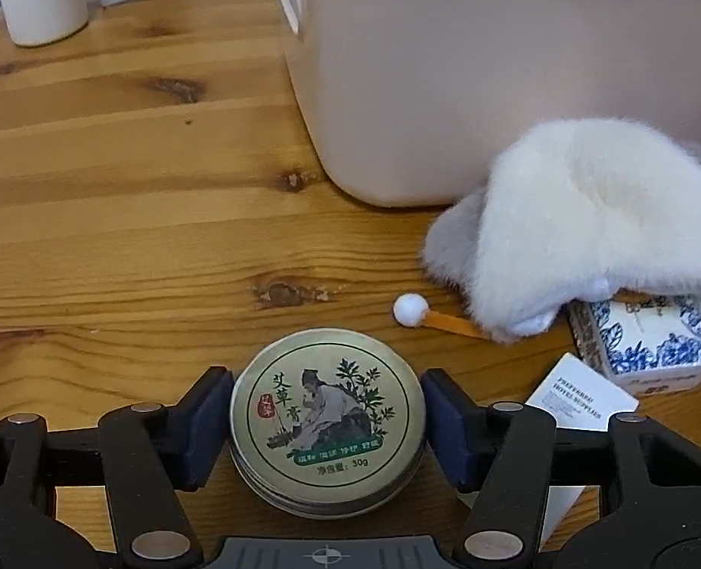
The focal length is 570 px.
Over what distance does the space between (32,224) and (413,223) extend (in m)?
0.17

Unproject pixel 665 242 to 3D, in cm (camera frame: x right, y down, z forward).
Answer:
(9.4, -1.1, 14.9)

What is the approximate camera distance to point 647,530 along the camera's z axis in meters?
0.06

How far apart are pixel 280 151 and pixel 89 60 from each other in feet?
0.57

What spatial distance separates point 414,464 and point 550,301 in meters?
0.07

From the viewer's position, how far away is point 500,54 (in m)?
0.17

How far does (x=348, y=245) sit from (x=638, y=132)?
12.1 cm

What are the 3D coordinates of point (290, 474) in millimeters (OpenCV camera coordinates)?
(-14, 44, 126)

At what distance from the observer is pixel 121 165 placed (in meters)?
0.26

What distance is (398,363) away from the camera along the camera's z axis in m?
0.14

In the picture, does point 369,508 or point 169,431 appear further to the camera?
point 369,508

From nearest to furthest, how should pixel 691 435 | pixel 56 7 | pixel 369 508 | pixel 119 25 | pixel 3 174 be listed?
pixel 369 508 → pixel 691 435 → pixel 3 174 → pixel 56 7 → pixel 119 25

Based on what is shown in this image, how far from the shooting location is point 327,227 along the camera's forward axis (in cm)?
23.5

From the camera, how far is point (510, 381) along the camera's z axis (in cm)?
19.0

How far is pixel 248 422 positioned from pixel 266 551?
7.0 centimetres

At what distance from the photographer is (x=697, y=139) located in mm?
230

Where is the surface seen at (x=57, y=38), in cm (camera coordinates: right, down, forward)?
(-21.5, -17.8, 34.7)

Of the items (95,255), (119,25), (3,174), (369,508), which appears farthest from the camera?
(119,25)

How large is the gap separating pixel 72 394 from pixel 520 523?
16.0 centimetres

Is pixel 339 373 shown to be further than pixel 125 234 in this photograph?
No

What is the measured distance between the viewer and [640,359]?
0.17m

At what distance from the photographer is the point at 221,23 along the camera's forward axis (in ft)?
1.19

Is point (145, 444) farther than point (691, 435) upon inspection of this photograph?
No
